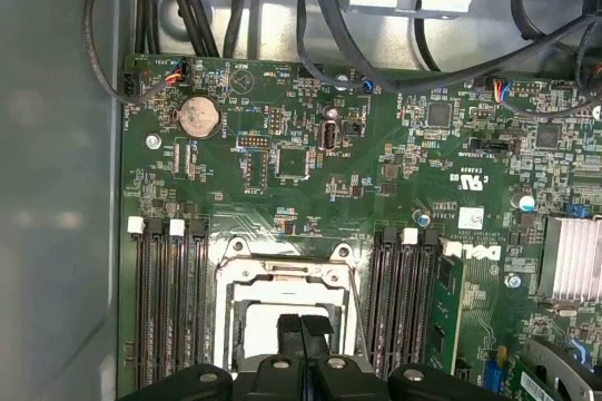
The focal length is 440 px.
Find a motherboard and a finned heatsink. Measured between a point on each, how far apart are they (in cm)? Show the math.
Motherboard: at (422, 219), depth: about 22.6 cm
Finned heatsink: at (586, 261), depth: about 22.5 cm
Gap across the image: about 8.8 cm
Depth gap = 22.6 - 22.5 = 0.1 cm
Distance = sqrt(gap across the image^2 + depth gap^2) = sqrt(8.8^2 + 0.1^2) = 8.8 cm
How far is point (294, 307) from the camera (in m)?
0.230
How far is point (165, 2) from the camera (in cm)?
23.7
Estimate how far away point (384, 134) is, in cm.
23.0
